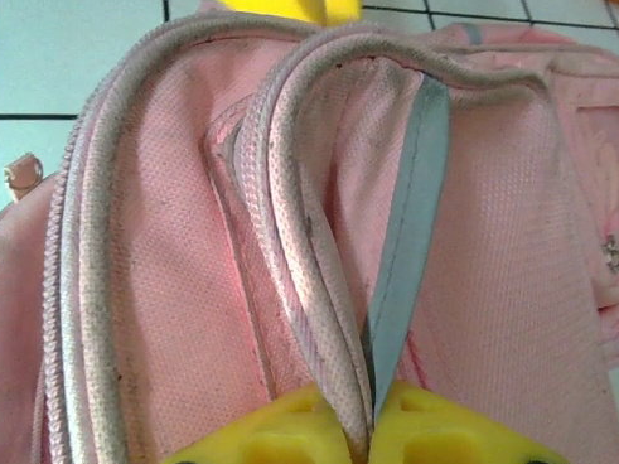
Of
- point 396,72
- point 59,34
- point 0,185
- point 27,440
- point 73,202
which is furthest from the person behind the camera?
point 59,34

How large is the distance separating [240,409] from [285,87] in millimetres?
60

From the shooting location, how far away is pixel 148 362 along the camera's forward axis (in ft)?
0.30

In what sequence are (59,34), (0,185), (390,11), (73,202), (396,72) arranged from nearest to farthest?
(73,202)
(396,72)
(0,185)
(59,34)
(390,11)

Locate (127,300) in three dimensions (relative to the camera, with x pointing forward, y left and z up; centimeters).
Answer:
(9.2, 3.3, -1.2)

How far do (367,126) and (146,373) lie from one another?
6.6 cm

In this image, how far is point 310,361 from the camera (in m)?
0.08

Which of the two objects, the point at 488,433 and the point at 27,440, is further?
the point at 27,440

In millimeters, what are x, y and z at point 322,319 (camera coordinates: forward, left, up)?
(78, -2, -14)

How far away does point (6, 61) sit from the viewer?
0.30 metres

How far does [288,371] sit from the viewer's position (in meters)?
0.10

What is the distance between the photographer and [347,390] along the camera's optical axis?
0.08 metres

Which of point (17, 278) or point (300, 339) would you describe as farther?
point (17, 278)

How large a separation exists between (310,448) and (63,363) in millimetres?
46

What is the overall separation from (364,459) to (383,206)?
2.02 inches

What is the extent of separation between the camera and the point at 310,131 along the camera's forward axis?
10.0 cm

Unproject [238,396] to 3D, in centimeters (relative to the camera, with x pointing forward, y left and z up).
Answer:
(9.5, 1.3, -3.1)

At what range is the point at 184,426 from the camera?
0.09 meters

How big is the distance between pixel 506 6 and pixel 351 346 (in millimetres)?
431

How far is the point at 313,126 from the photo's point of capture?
10.0 cm

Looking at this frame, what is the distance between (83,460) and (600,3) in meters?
0.55

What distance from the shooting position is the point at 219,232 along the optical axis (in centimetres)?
10.2

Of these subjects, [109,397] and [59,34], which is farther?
[59,34]
